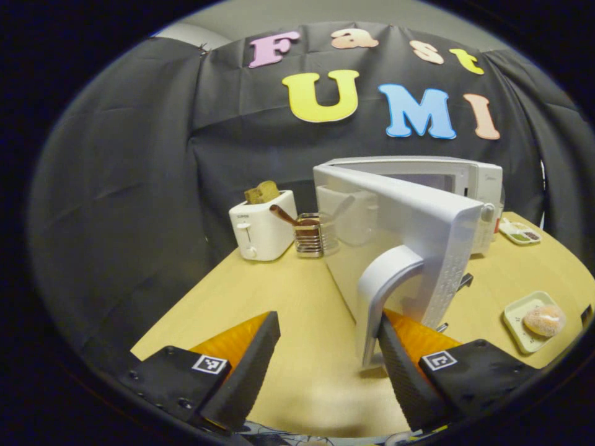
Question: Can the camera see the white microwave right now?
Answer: Yes

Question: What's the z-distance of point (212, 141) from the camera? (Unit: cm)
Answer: 81.8 cm

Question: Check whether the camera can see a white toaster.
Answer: Yes

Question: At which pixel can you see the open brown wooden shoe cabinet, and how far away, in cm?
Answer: No open brown wooden shoe cabinet in this image

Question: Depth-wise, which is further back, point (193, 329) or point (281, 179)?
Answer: Point (281, 179)

